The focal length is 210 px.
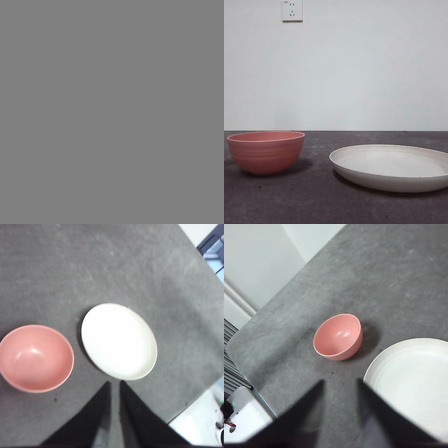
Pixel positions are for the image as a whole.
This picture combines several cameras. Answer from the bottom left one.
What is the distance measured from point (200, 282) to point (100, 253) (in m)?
0.458

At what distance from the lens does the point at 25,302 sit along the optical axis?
0.459 metres

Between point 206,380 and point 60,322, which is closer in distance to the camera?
point 60,322

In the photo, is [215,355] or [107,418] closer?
[107,418]

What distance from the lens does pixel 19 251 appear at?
0.517 metres

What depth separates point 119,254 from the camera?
2.317ft

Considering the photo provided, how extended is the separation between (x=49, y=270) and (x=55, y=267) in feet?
0.070

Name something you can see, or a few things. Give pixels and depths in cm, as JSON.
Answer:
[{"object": "plate", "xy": [118, 340], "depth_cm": 51.9}, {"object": "bowl", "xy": [35, 357], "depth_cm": 40.4}]

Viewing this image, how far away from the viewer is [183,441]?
6.8 cm

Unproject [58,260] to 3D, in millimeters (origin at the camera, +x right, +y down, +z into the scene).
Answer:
(-141, -198, 561)

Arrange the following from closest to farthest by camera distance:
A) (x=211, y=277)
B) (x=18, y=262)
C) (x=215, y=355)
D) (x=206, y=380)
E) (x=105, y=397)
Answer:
(x=105, y=397), (x=18, y=262), (x=206, y=380), (x=215, y=355), (x=211, y=277)

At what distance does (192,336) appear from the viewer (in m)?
0.672

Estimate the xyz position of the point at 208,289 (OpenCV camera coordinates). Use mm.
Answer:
(402, -196, 881)

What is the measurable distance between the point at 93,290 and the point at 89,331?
0.466ft

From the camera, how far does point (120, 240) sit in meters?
0.750

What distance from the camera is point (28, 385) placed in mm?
357

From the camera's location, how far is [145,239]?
2.757 feet

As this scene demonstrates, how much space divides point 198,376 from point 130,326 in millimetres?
240
